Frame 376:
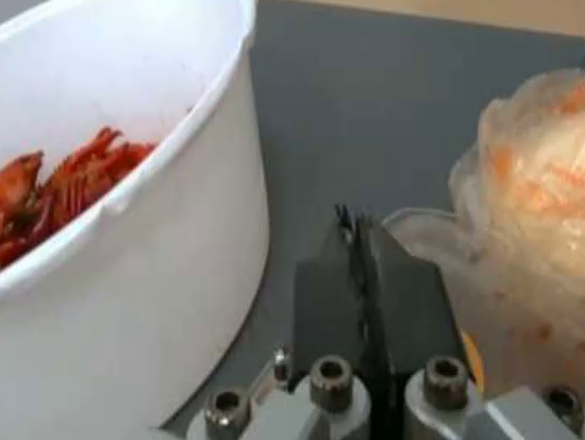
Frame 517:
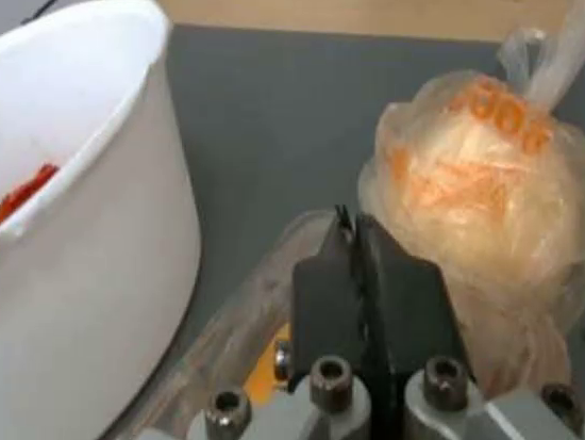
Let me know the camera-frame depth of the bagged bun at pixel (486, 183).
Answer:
18.0 cm.
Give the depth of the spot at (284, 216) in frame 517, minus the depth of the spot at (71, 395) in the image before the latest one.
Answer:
10.2 cm.
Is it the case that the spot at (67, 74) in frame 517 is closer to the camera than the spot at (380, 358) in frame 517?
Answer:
No.
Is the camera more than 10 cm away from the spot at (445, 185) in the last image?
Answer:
Yes.
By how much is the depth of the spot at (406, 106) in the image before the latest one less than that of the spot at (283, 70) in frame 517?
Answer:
8.6 cm.
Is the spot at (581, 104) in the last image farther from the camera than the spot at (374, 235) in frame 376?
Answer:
Yes.
